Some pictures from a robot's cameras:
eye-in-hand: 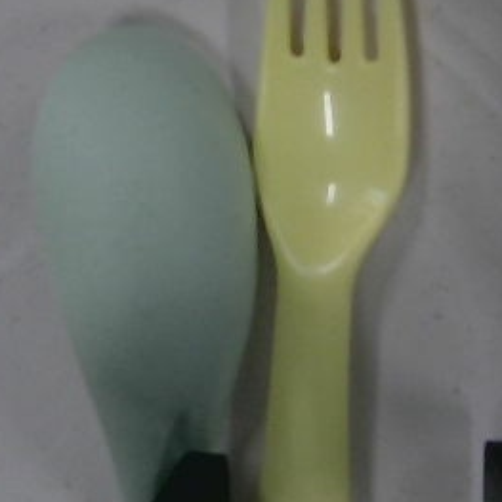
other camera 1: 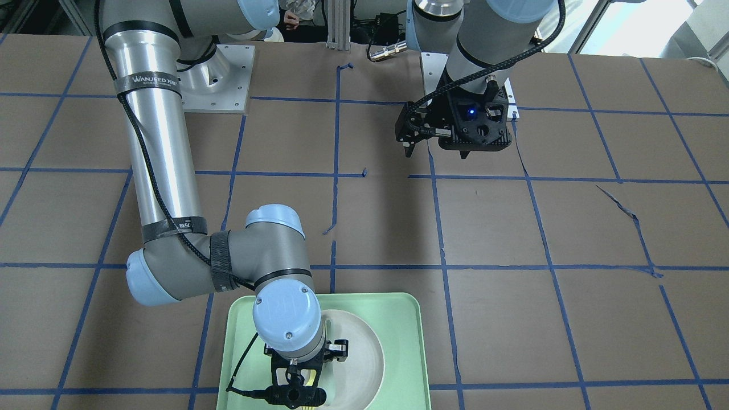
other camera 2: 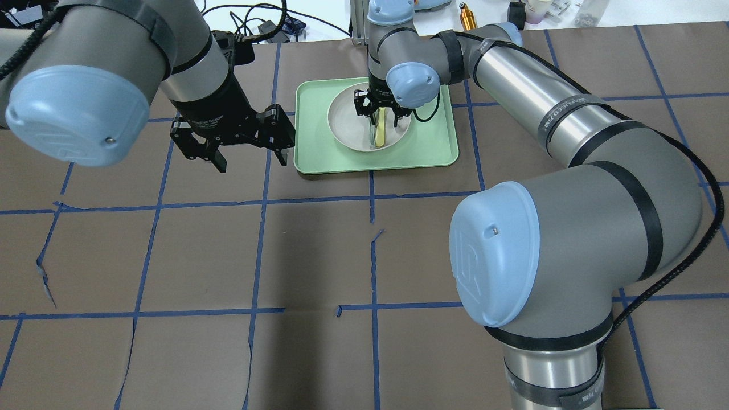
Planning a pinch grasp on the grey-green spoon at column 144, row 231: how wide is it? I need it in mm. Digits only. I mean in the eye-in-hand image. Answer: 35
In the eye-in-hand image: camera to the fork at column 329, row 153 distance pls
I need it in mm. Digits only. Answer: 148
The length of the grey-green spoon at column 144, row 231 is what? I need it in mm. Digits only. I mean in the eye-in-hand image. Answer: 75
